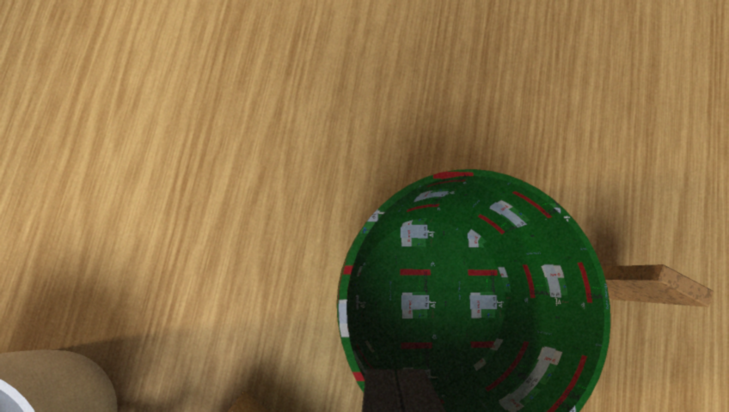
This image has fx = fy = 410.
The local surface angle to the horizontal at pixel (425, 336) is 0 degrees.
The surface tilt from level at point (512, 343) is 72 degrees.
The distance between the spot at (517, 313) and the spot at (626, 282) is 7.1 cm.
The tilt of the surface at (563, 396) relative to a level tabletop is 89 degrees.
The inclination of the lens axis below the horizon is 78 degrees.
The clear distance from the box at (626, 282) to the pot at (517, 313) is 4.3 cm.
